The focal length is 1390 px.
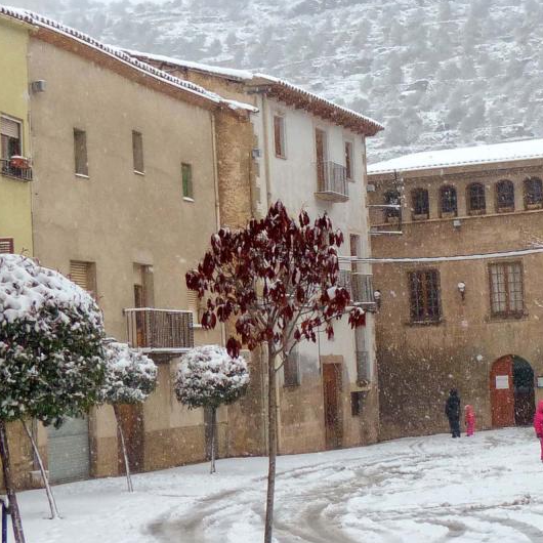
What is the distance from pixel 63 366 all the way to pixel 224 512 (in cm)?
885

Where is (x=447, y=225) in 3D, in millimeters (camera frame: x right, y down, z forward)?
(6293, -1630, 49730)

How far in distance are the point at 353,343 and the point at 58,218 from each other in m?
17.0

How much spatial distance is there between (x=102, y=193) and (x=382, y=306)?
67.5ft

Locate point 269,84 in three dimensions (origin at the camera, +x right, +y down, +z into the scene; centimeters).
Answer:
(-5, -522, 3881)

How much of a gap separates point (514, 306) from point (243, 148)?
49.1ft

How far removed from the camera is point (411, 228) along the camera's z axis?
1966 inches

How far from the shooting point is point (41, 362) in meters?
13.3

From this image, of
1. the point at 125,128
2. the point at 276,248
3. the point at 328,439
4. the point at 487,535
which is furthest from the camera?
the point at 328,439

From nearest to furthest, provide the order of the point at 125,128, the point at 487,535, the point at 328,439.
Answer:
1. the point at 487,535
2. the point at 125,128
3. the point at 328,439

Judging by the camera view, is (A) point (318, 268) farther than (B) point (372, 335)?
No

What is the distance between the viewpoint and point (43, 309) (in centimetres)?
1344

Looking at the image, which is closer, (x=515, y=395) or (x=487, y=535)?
(x=487, y=535)

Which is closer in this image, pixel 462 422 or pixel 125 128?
pixel 125 128

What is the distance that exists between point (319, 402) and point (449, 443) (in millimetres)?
4092

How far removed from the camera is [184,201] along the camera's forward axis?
119 ft

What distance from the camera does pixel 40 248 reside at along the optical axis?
28.5 meters

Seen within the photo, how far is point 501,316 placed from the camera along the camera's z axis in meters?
49.0

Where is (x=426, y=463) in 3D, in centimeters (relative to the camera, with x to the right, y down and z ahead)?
(358, 442, 3216)

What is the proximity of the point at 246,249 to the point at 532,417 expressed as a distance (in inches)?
1556

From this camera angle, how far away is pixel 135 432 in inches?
1280

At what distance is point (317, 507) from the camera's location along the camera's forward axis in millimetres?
22331

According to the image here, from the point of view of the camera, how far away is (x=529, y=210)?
4868 centimetres
